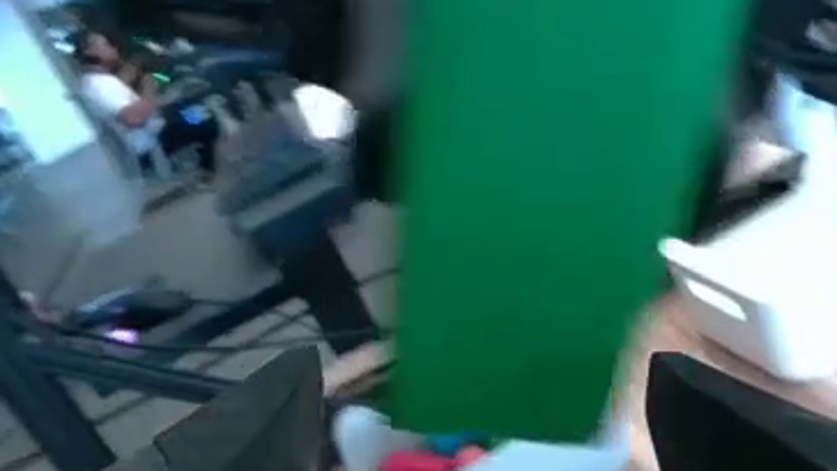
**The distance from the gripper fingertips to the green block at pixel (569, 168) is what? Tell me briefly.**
Straight-line range from the fingertips to the green block at pixel (569, 168): 4.0cm.

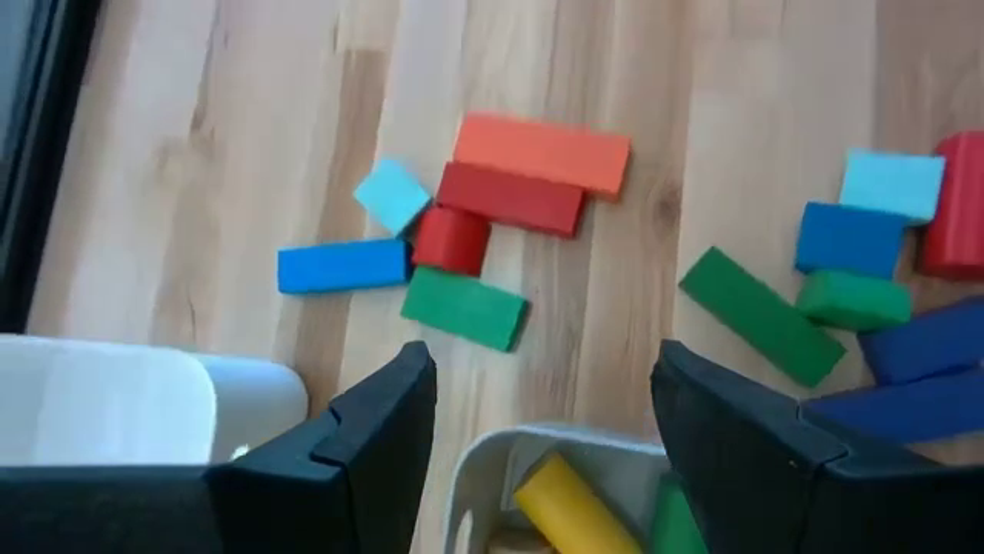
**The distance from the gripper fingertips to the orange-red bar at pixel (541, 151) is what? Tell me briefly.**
Straight-line range from the fingertips to the orange-red bar at pixel (541, 151): 17.2cm.

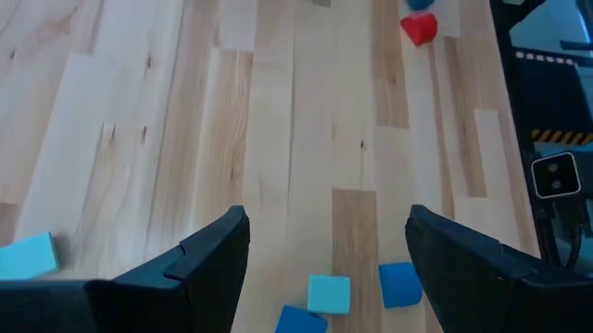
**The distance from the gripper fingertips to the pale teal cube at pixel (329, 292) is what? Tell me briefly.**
Straight-line range from the fingertips to the pale teal cube at pixel (329, 292): 16.5cm.

